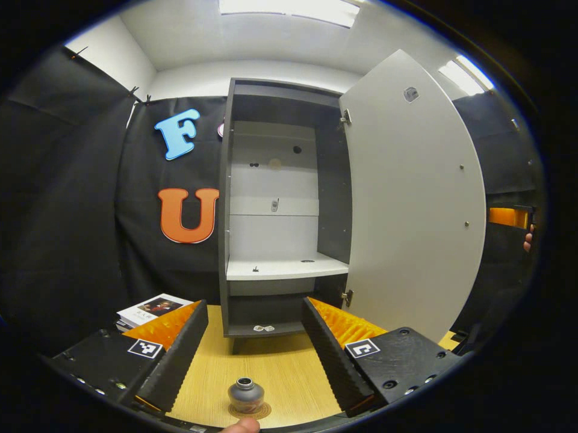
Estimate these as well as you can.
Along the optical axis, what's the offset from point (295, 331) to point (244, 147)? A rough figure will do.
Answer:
20 centimeters farther.
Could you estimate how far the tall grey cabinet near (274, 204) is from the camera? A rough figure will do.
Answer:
The tall grey cabinet near (274, 204) sits about 68 centimeters away.
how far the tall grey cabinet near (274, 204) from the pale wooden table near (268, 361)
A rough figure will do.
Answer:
It comes to 60 centimeters.
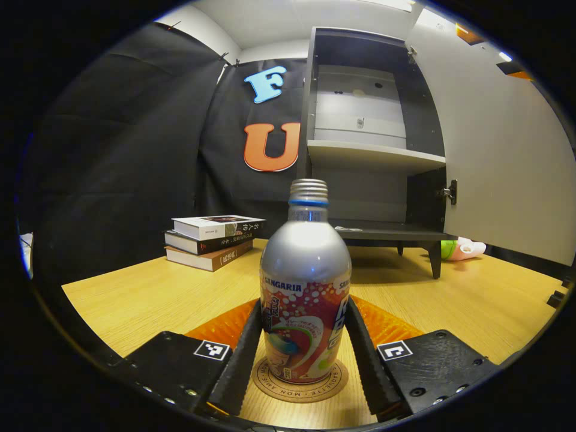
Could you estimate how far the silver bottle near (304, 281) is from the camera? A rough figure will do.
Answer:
The silver bottle near (304, 281) sits about 9 centimeters away.
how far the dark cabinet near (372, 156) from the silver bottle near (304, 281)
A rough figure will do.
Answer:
It comes to 38 centimeters.
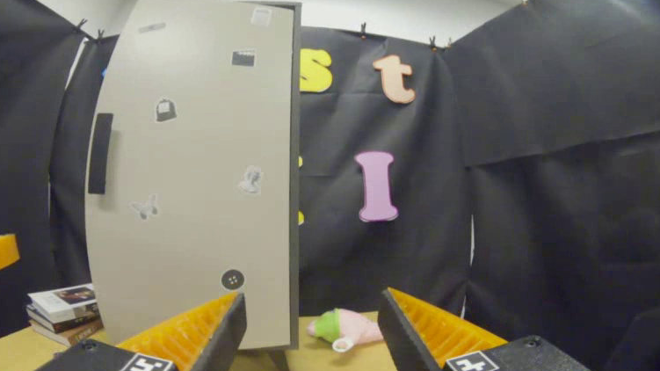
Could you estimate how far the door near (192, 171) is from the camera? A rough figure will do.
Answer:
The door near (192, 171) sits about 42 centimeters away.
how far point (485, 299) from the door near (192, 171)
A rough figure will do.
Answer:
It comes to 119 centimeters.
